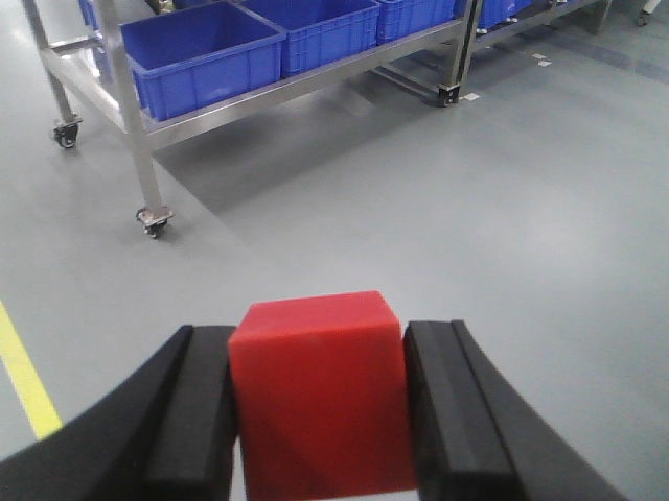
What's the z-distance of the surface at column 480, row 68 from the camera? Tell me briefly.

Around 2.64 meters.

Which one's further back, the surface at column 457, row 470 or the surface at column 577, row 55? Tell me briefly.

Looks like the surface at column 577, row 55.

Which of the surface at column 655, row 446 and the surface at column 307, row 278 is the camera farther from? Tell me briefly.

The farther one is the surface at column 307, row 278.

Could you tell me how far apart the surface at column 307, row 278 and the surface at column 457, row 470 really are? Tell me briefly.

About 1.45 meters, straight-line.

